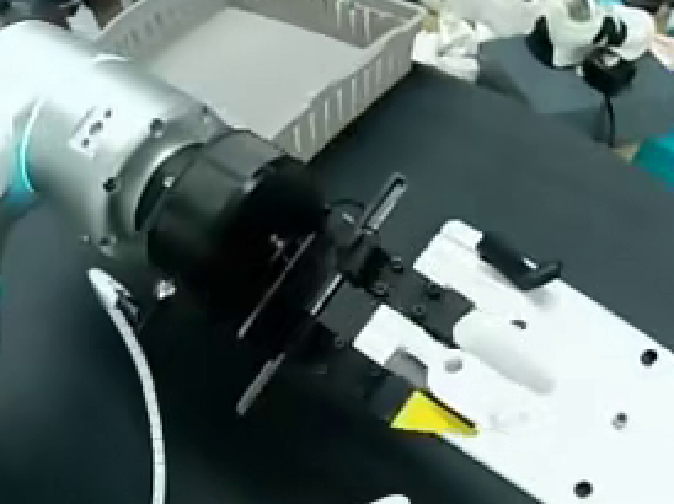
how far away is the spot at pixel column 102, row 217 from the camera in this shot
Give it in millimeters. 233 millimeters
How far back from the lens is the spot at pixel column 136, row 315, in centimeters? 42.4 centimeters
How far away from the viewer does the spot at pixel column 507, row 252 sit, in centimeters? 38.7 centimeters
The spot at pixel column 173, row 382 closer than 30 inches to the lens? yes
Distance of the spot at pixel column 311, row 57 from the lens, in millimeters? 597 millimeters
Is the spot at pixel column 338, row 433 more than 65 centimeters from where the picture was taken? no
